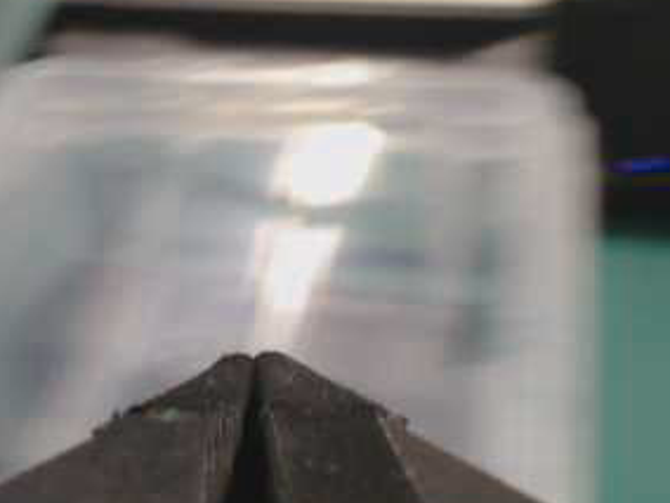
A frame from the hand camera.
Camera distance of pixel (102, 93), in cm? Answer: About 50.6 cm.
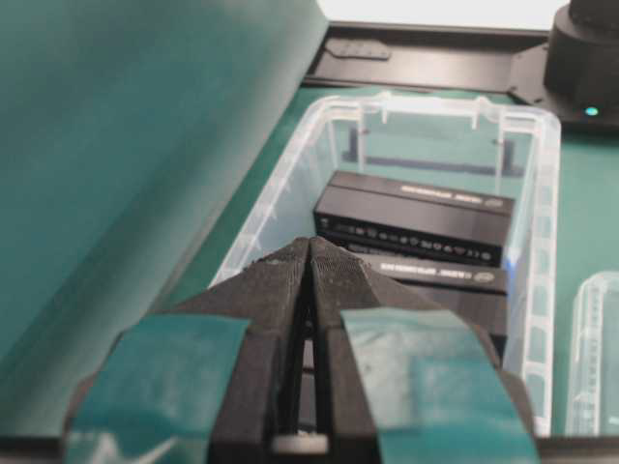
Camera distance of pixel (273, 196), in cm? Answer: About 42.2 cm.
